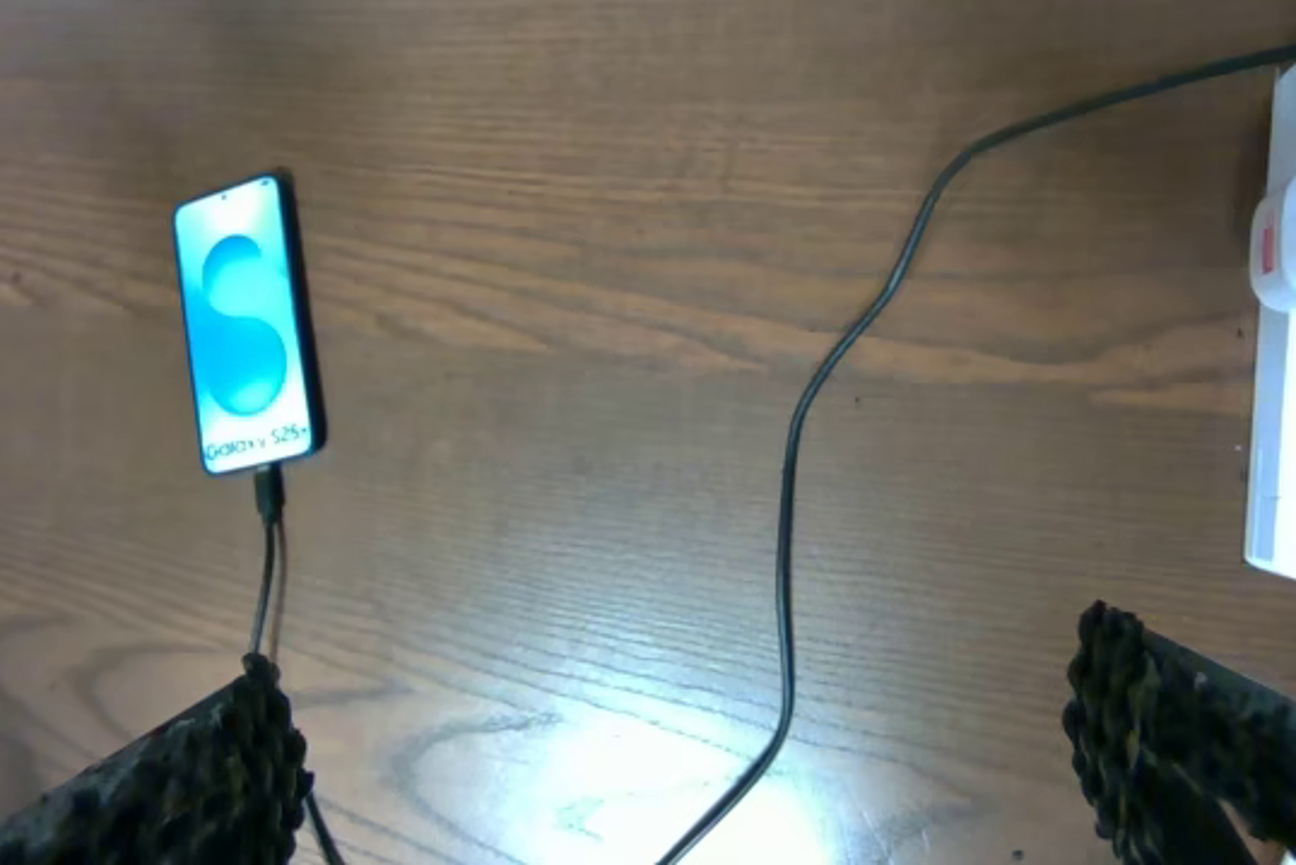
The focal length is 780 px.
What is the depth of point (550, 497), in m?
0.390
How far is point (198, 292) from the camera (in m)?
0.437
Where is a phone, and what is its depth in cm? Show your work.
Pixel: (254, 360)
Edges: (228, 188), (266, 465)
Apparent size = √((266 - 228)² + (465 - 188)²) = 280 px
Actual size ≈ 15.7 cm
Depth = focal length × actual size / apparent size = 780 × 15.7 / 280 = 43.7 cm
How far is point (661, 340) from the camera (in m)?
0.380
